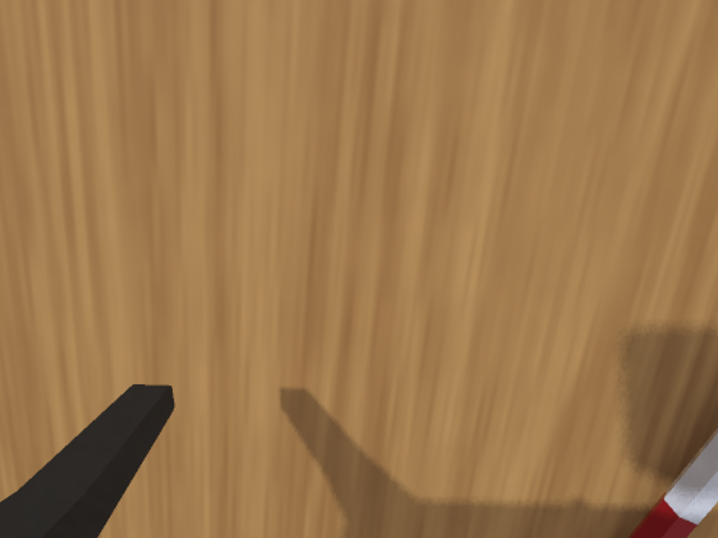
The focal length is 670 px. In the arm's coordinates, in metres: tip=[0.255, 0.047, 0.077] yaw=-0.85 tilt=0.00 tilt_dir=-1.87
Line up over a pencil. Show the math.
Pencil: at (695, 490)
Where the gripper would land: (488, 316)
Gap right in the picture ~ 0.042 m
Gap up in the picture ~ -0.033 m
Picture right, in the arm's axes = (cos(yaw), sin(yaw)) = (cos(-0.85), sin(-0.85)) = (0.660, -0.751)
Picture up, in the arm's axes = (-sin(yaw), cos(yaw)) = (0.751, 0.660)
Move = gap right * picture right + gap up * picture up = 0.042 * (0.660, -0.751) + (-0.033) * (0.751, 0.660) = (0.003, -0.053) m
Target = tip + move = (0.255, 0.047) + (0.003, -0.053) = (0.258, -0.006) m
Length of the move = sqrt(0.003**2 + (-0.053)**2) = 0.053 m
Lined up to begin with (within 0.02 m)? 0.053 >= 0.02, so no
